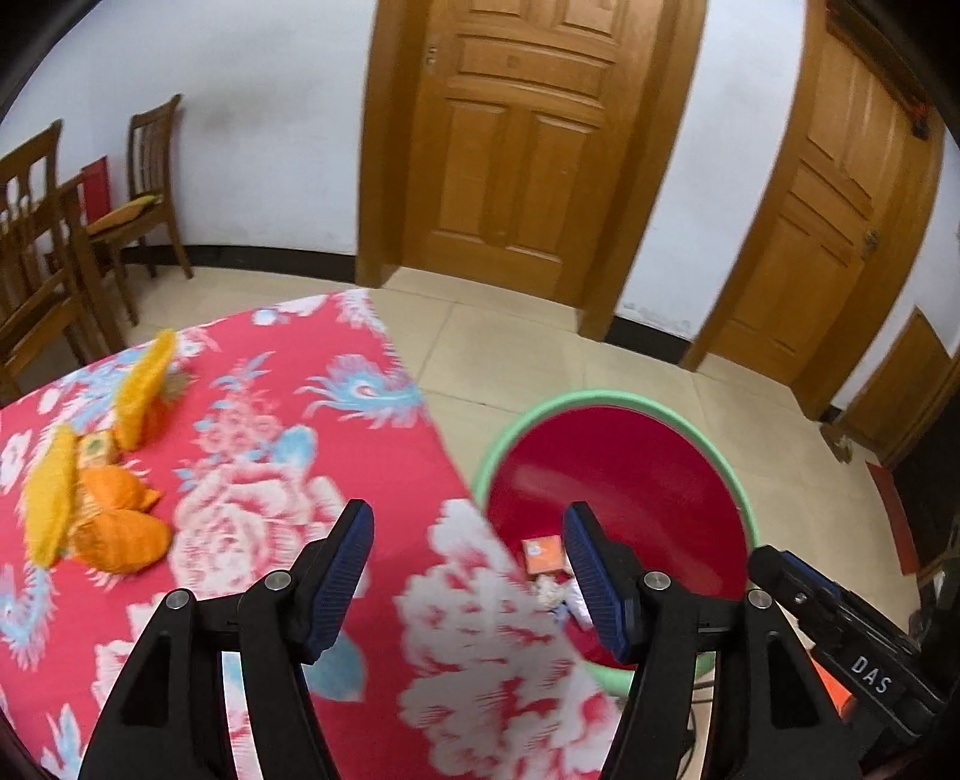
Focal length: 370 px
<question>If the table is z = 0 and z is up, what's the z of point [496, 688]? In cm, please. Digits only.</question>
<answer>0.0</answer>
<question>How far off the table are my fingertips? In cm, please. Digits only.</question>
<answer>6.6</answer>
